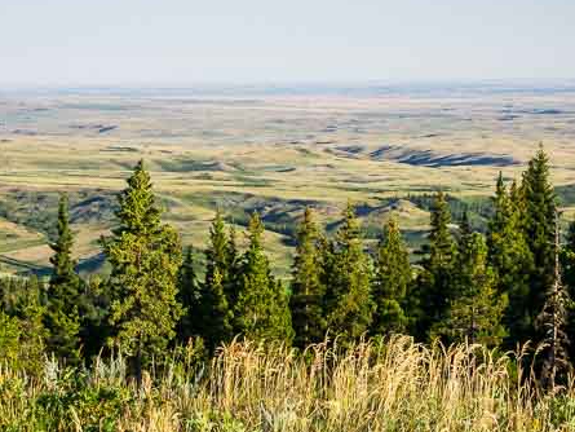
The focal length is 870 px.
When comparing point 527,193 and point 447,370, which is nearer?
point 447,370

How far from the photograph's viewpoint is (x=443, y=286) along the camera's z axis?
6637cm

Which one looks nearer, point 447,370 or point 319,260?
point 447,370

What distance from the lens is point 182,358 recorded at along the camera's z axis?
13.9m

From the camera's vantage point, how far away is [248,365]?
403 inches

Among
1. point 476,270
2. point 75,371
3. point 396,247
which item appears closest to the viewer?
point 75,371

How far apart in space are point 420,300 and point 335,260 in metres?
7.46

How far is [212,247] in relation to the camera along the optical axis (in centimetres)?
7291

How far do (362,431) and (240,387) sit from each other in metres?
2.17

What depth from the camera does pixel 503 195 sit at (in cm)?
6659

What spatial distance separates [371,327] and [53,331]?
25607 mm

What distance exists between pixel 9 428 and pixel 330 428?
295 centimetres

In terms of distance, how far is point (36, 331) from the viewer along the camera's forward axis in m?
62.3

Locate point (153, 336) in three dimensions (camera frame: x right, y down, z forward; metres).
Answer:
(-9.38, 8.44, 60.38)

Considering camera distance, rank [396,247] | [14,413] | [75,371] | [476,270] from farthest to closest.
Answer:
[396,247] → [476,270] → [75,371] → [14,413]

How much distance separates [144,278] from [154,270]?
116 centimetres

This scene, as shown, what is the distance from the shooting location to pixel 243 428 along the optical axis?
24.8 ft

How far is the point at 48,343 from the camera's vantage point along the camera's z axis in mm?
68472

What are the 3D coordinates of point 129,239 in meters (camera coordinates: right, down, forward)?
(-10.92, 1.67, 59.88)

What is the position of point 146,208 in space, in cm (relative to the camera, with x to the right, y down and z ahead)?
(-998, -49, 6127)

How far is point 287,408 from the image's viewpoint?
8.48 meters

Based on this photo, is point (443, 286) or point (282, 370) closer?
point (282, 370)

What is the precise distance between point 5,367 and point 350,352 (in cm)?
434
